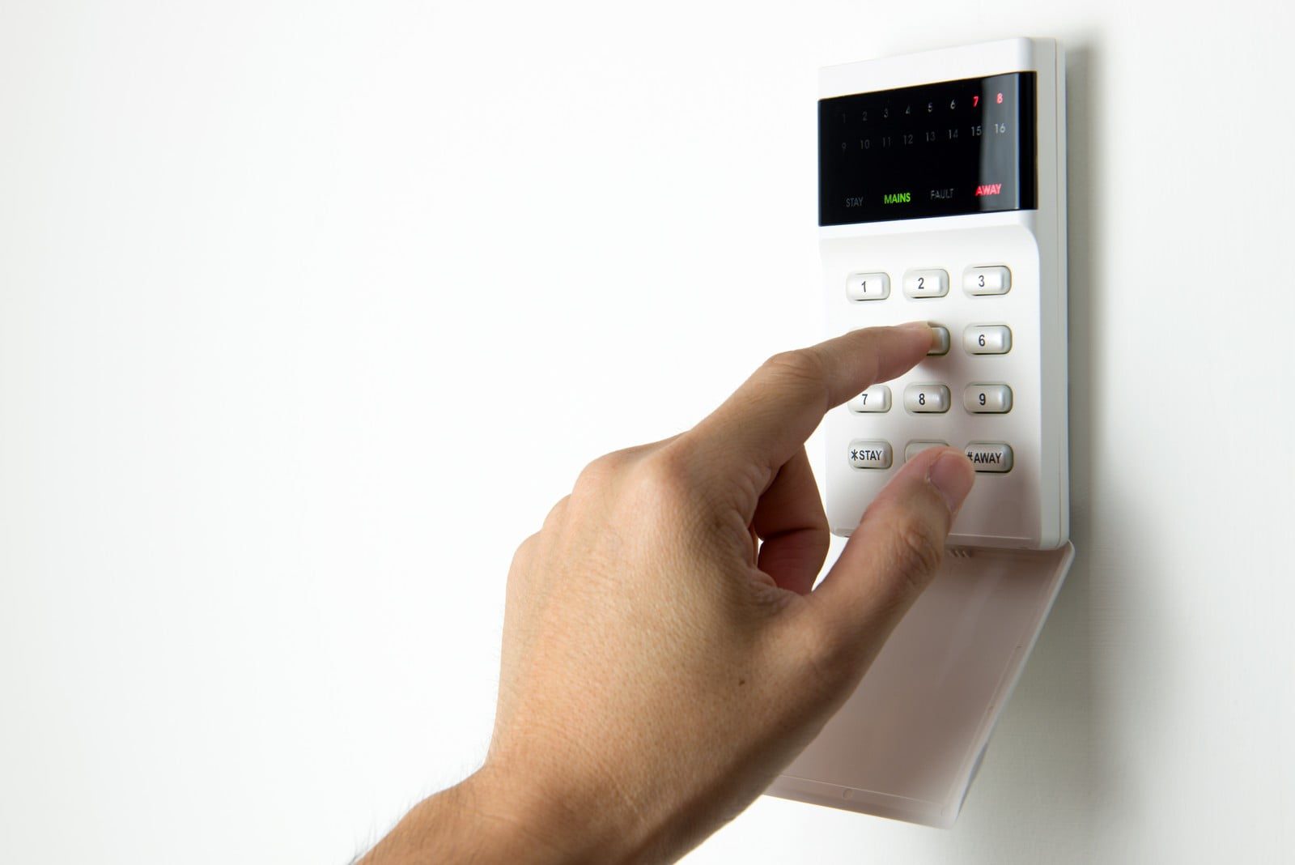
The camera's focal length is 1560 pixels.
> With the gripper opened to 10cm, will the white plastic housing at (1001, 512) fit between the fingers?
Yes.
